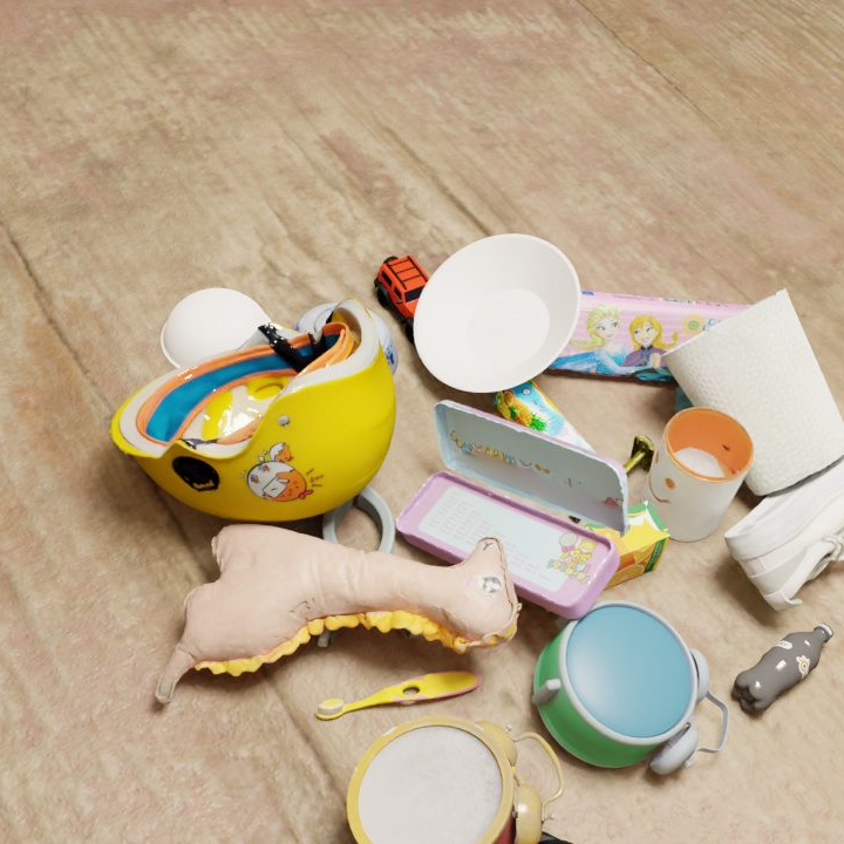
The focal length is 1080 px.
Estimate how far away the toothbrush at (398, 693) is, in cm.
86.8
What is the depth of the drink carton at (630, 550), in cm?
95.1
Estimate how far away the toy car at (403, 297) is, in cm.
111.9
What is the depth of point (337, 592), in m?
0.814
